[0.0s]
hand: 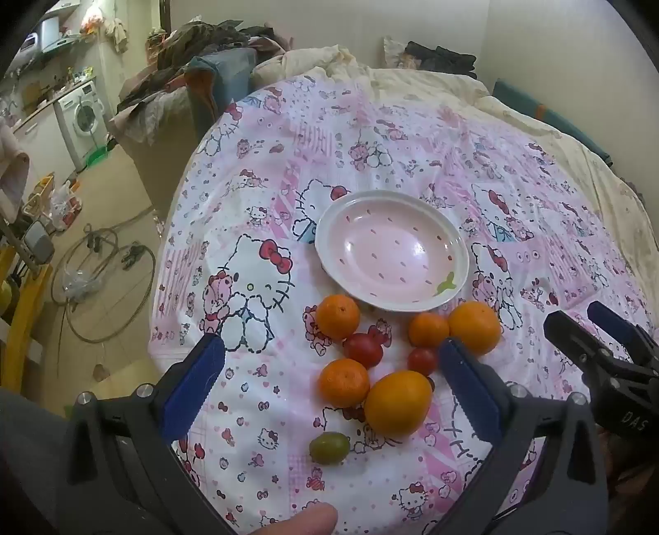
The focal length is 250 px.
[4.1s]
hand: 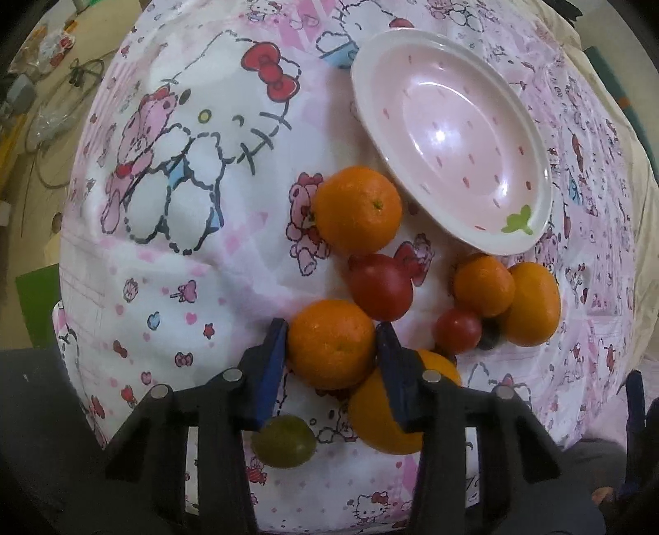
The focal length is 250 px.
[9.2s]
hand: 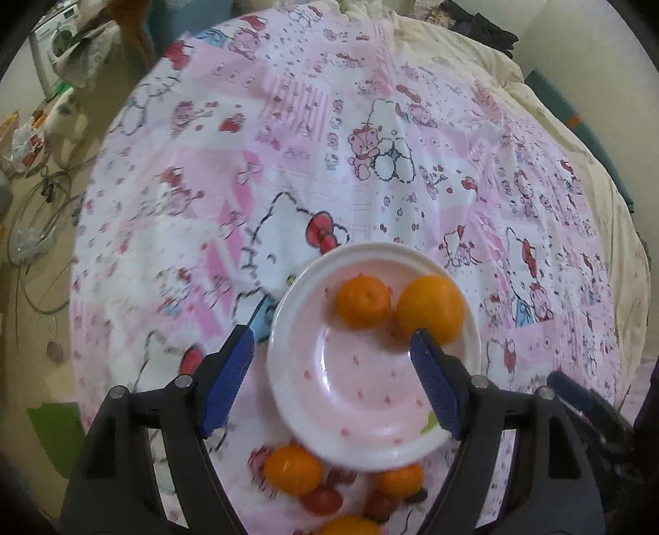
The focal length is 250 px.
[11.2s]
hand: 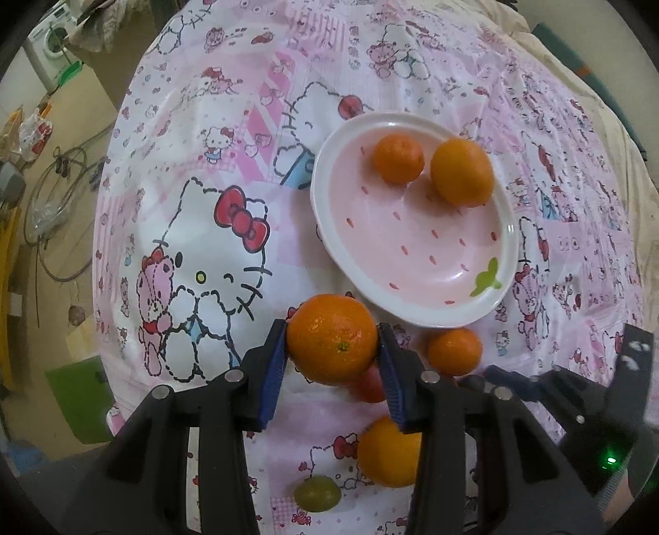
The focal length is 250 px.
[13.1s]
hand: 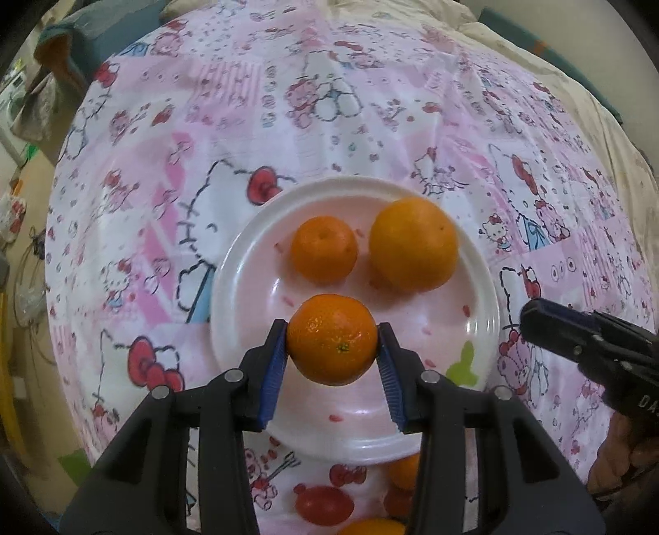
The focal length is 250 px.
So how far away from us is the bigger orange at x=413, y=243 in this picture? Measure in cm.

14.8

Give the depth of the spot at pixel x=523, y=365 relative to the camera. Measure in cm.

15.5

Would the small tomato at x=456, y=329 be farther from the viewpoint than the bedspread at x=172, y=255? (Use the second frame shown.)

yep

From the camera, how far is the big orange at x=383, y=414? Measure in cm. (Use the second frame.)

9.6

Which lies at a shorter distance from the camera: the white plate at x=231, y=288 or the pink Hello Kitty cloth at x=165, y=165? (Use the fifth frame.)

white plate

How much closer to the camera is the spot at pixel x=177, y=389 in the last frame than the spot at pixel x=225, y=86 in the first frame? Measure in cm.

25.1

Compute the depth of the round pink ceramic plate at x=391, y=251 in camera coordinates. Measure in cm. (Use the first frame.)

32.9

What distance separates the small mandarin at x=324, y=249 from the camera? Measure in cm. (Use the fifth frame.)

15.6

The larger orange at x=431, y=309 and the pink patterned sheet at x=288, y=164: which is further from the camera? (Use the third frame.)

pink patterned sheet

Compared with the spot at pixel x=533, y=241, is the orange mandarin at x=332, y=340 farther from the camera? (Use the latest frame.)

nope

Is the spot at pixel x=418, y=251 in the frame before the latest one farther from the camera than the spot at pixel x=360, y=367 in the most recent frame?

yep

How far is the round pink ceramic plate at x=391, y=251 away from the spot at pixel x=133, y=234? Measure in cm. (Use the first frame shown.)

118.3

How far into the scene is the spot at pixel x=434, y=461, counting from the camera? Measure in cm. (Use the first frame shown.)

15.9

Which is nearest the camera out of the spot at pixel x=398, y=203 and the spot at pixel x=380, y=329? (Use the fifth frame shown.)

spot at pixel x=380, y=329

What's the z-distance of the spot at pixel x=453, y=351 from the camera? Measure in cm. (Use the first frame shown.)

9.0

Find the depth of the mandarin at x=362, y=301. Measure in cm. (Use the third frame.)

19.5

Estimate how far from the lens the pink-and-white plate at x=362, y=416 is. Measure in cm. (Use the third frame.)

18.8

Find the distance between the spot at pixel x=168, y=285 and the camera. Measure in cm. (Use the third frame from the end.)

15.9

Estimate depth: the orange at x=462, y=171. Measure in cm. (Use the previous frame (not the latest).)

18.0

